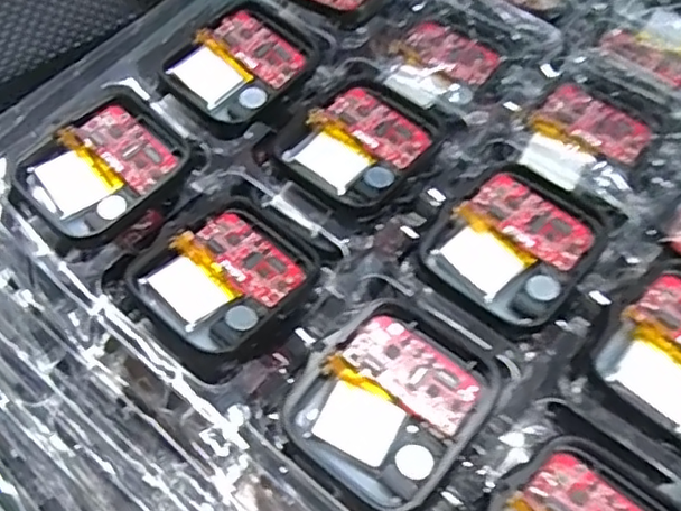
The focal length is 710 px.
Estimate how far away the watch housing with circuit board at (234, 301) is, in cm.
18.3
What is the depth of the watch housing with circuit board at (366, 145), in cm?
20.5
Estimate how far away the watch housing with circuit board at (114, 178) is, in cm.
19.6
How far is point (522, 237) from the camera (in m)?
0.182
